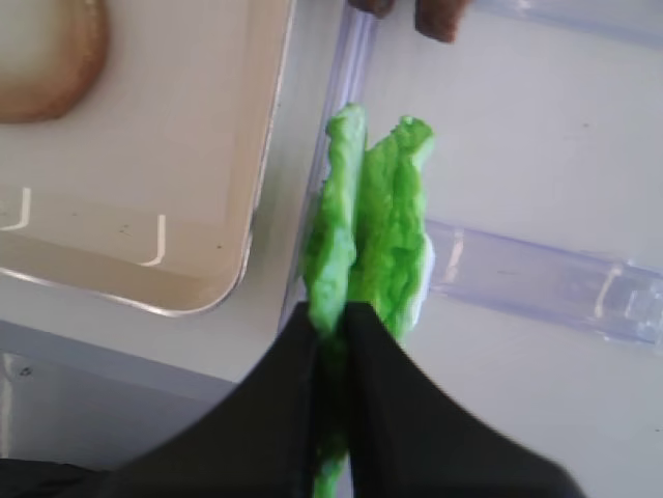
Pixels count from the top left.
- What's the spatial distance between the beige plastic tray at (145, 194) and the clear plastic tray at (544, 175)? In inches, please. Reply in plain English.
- About 7.1 inches, straight-line.
